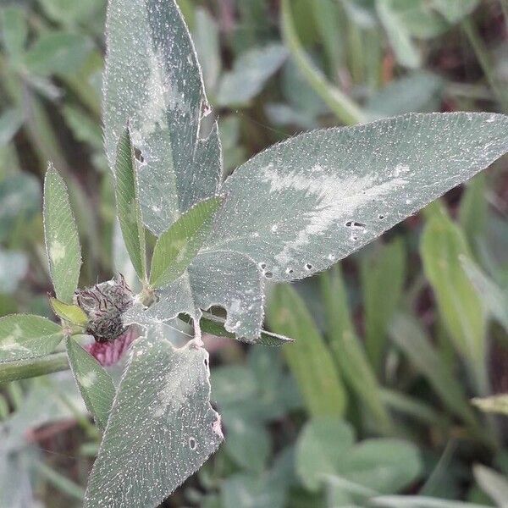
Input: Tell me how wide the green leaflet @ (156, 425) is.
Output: 1.4cm
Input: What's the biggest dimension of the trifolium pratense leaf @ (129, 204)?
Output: 1.9cm
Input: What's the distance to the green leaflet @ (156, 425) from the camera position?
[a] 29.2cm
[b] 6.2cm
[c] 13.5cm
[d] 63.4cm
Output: [c] 13.5cm
